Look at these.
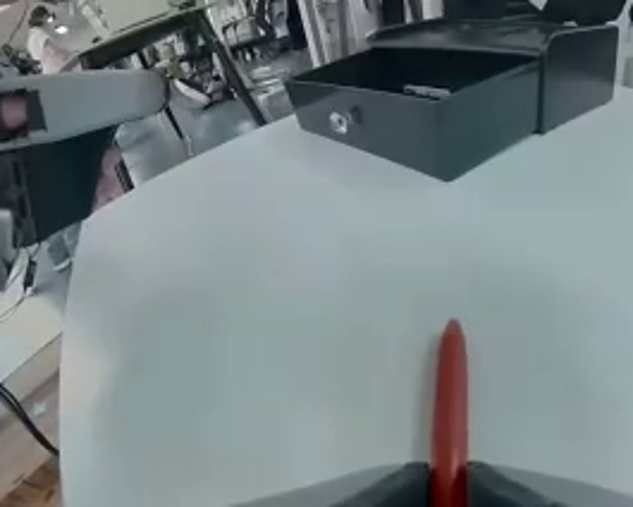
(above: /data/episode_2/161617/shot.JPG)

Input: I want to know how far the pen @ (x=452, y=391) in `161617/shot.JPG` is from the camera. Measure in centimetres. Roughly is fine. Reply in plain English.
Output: The camera is separated from the pen @ (x=452, y=391) in `161617/shot.JPG` by 11 centimetres.
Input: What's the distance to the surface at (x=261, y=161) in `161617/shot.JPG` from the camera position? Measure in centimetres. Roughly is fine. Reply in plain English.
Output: The estimated depth of the surface at (x=261, y=161) in `161617/shot.JPG` from the camera is 37 centimetres.
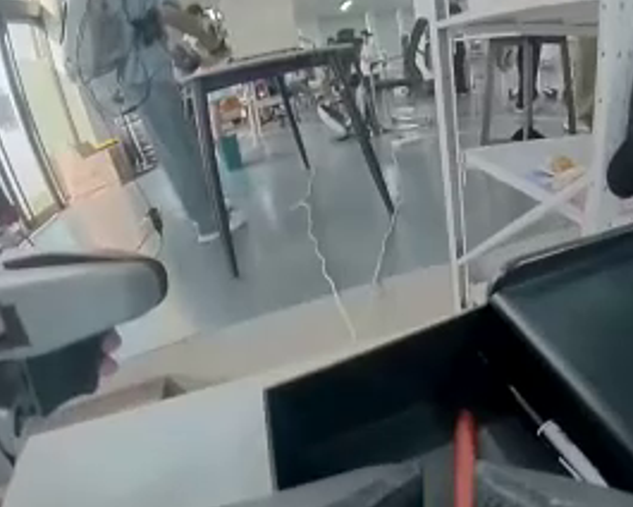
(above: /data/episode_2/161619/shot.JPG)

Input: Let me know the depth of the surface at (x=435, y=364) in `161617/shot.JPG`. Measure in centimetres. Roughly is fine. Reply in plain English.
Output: The surface at (x=435, y=364) in `161617/shot.JPG` sits 13 centimetres from the camera.
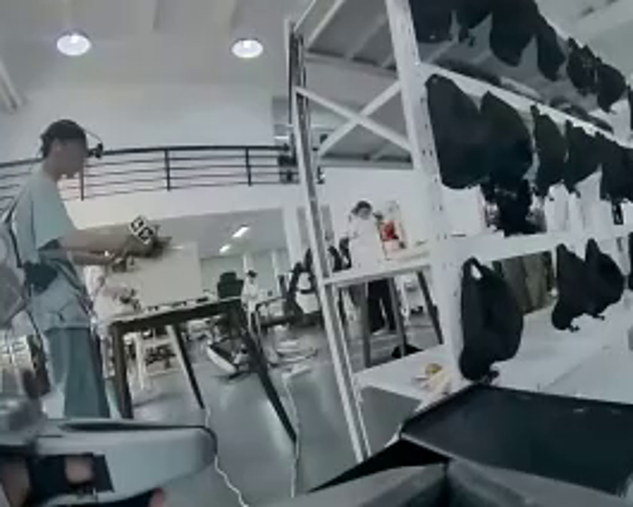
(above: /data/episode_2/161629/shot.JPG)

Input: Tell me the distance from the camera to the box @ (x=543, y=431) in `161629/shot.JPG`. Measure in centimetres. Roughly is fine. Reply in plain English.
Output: Relative to the camera, the box @ (x=543, y=431) in `161629/shot.JPG` sits at a depth of 25 centimetres.
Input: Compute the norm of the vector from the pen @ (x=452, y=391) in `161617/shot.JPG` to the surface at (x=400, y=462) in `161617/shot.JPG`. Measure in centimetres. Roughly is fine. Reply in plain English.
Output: The real-world distance between the pen @ (x=452, y=391) in `161617/shot.JPG` and the surface at (x=400, y=462) in `161617/shot.JPG` is approximately 3 centimetres.
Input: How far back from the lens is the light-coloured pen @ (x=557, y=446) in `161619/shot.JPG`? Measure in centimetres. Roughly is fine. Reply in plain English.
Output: Seen from the camera, the light-coloured pen @ (x=557, y=446) in `161619/shot.JPG` lies at a depth of 12 centimetres.
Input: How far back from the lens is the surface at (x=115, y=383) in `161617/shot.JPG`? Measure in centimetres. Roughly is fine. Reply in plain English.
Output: Relative to the camera, the surface at (x=115, y=383) in `161617/shot.JPG` sits at a depth of 20 centimetres.
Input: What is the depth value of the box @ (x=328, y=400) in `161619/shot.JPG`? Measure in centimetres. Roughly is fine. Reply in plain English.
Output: The scene depth at the box @ (x=328, y=400) in `161619/shot.JPG` is 17 centimetres.
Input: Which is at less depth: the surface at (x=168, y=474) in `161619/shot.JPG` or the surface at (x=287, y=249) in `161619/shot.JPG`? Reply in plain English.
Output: Between the surface at (x=287, y=249) in `161619/shot.JPG` and the surface at (x=168, y=474) in `161619/shot.JPG`, the nearer to the camera turns out to be the surface at (x=168, y=474) in `161619/shot.JPG`.
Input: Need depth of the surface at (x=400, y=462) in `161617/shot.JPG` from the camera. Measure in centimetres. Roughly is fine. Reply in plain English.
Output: The z-distance from the camera to the surface at (x=400, y=462) in `161617/shot.JPG` is 11 centimetres.
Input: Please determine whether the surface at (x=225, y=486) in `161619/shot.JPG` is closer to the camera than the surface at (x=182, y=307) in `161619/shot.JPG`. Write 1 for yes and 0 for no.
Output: 1
